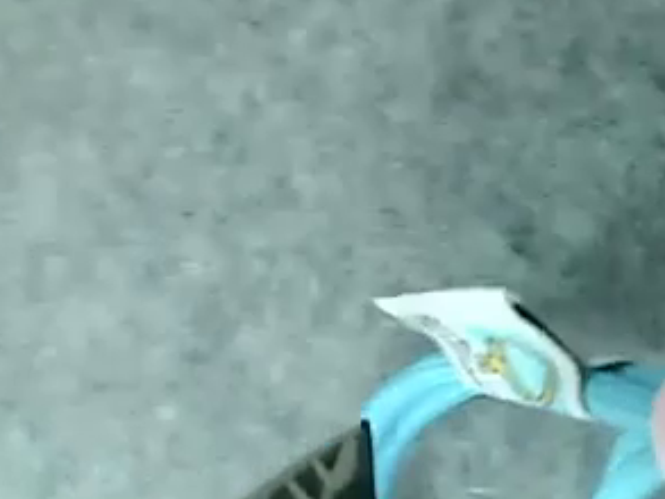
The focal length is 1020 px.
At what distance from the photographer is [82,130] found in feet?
0.70

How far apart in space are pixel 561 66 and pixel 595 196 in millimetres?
20

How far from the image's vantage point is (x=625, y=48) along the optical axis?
149 millimetres

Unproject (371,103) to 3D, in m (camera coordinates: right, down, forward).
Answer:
(0.007, -0.025, 0.175)

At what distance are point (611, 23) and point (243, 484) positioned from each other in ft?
0.36

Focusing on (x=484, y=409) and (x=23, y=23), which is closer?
(x=484, y=409)

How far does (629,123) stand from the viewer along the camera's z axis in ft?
0.49

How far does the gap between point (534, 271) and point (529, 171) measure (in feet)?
0.05

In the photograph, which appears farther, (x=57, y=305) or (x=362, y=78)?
(x=57, y=305)

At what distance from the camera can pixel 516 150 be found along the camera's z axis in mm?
161

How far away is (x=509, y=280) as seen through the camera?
16.3 centimetres

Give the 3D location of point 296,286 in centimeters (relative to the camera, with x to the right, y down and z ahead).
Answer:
(-0.7, 0.7, 18.8)

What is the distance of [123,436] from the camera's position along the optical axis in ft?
0.71

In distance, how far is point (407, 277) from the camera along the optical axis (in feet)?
0.57

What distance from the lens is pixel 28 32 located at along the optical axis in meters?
0.22

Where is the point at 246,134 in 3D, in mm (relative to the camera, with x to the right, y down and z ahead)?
(-15, -21, 191)

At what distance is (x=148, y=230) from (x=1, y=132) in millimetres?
44

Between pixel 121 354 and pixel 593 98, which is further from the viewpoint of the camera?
pixel 121 354

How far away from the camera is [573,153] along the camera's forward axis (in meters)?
0.15

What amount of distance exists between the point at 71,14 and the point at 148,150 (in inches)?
1.25

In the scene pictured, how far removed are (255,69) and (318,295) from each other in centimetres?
4.2
